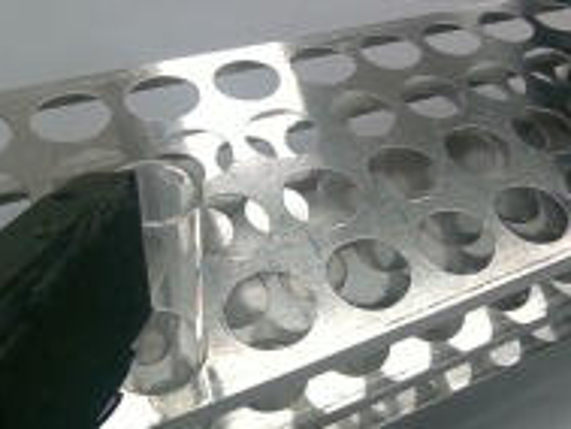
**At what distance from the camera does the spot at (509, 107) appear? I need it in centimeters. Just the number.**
18

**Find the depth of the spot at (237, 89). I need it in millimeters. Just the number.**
193

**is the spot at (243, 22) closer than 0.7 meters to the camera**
yes

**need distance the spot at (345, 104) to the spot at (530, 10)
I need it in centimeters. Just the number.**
9

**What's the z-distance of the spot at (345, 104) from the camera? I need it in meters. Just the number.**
0.18

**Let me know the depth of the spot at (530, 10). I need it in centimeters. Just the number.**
22

